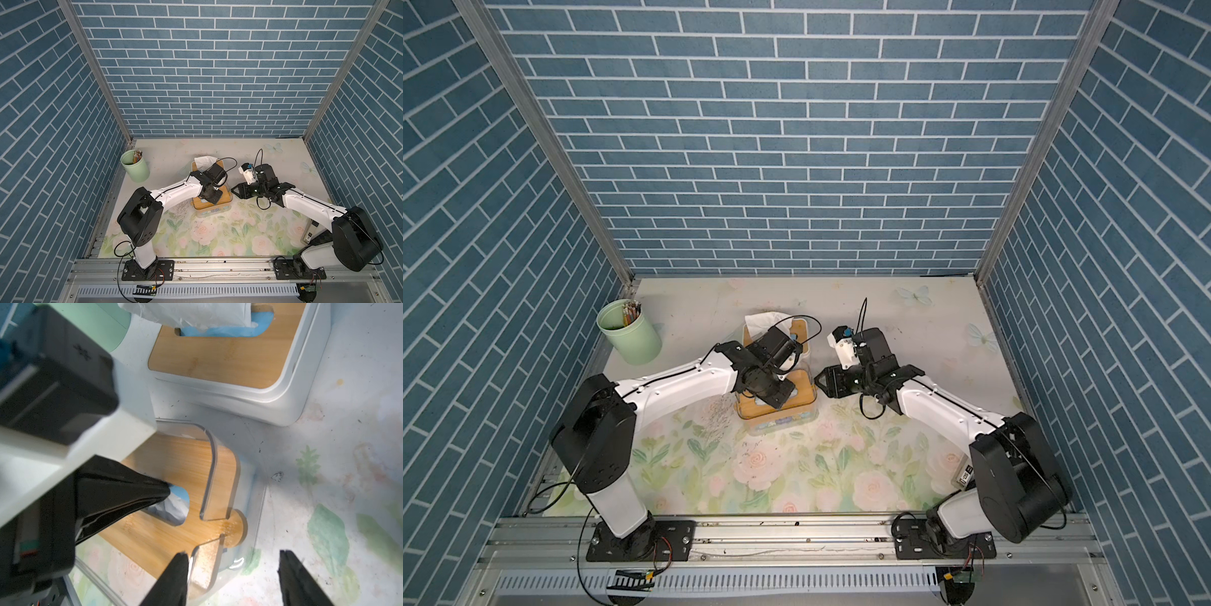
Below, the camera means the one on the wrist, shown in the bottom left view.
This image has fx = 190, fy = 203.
The distance from the gripper fingertips to the white box at (293, 395) is what? In inches, please. approx. 5.1in
